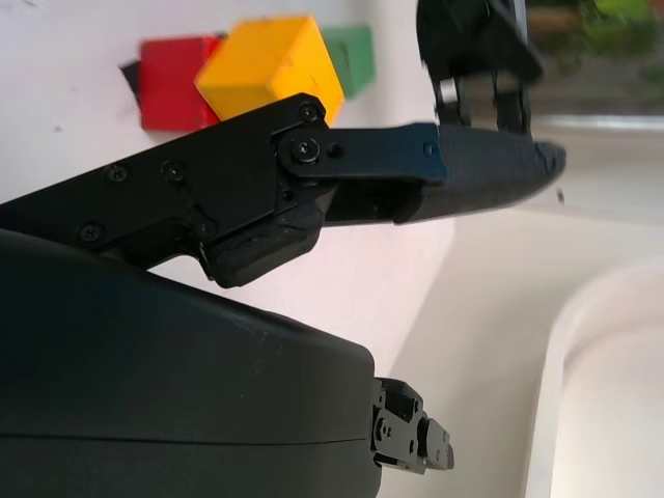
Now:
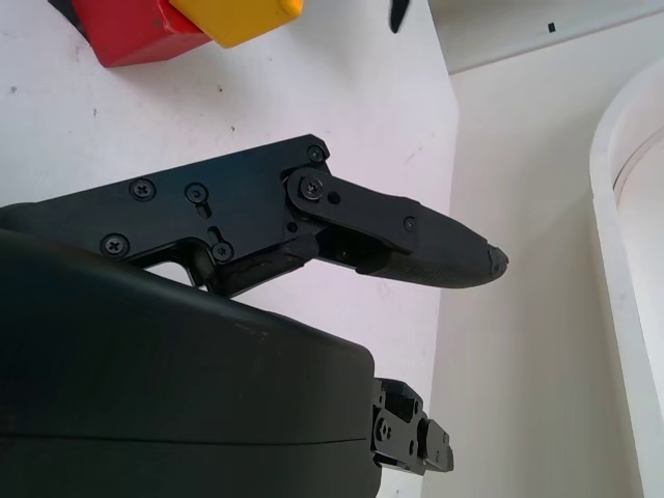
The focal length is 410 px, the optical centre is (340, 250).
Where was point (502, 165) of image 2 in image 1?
[478, 301]
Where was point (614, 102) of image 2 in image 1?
[589, 287]
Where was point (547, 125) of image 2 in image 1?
[529, 281]
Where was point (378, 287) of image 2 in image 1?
hidden
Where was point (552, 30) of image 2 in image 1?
[561, 200]
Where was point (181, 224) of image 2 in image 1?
on the gripper
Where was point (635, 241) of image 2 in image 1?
[570, 421]
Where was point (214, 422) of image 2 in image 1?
on the gripper
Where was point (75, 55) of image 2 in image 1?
[122, 117]
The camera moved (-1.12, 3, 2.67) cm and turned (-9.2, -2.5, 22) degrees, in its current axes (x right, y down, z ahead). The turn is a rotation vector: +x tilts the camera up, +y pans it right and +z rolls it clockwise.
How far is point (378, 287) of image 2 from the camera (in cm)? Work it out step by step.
In image 1: hidden, so can't triangulate
Depth by eye ≈ 47.2 cm
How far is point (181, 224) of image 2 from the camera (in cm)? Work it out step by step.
In image 1: it moves with the camera, so can't triangulate
Depth by eye ≈ 7.8 cm
